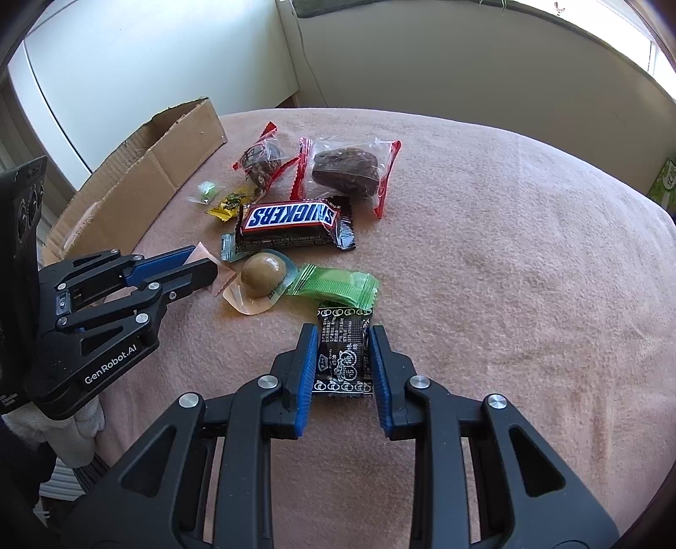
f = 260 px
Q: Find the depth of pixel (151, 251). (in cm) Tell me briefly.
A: Somewhere near 19.1 cm.
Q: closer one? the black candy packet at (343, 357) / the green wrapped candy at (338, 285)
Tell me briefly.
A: The black candy packet is nearer the lens.
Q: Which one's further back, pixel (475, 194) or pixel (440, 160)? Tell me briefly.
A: Pixel (440, 160) is deeper.
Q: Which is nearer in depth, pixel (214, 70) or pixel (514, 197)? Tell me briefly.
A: Pixel (514, 197) is closer.
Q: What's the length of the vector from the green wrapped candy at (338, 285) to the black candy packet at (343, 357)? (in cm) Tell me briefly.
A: About 4.1 cm apart.
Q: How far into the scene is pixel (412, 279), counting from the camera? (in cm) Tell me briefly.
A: 14.1 cm, roughly.
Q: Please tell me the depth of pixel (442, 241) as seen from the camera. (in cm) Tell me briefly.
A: About 15.1 cm.
